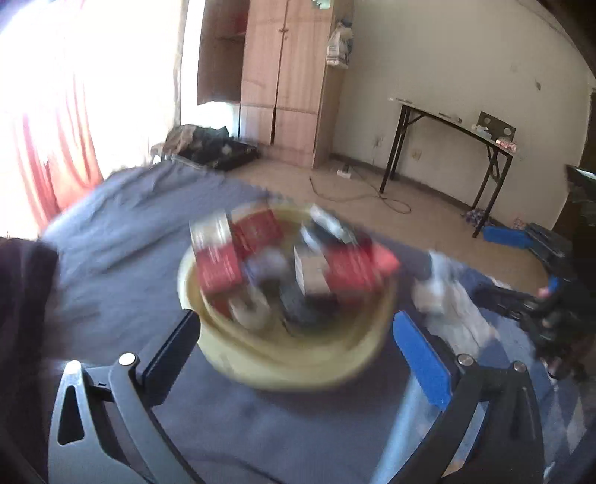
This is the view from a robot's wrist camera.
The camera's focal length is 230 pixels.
the yellow bowl at x=298, y=365 depth - 202 mm
the spot at x=325, y=358 depth - 212 mm
the bed at x=130, y=231 depth - 344 mm
the spot at x=357, y=352 depth - 217 mm
the spot at x=448, y=168 depth - 1562 mm
the spot at x=164, y=187 depth - 443 mm
real distance the yellow bowl at x=298, y=365 to the spot at x=445, y=80 - 2065 mm
distance camera to the spot at x=351, y=261 - 258 mm
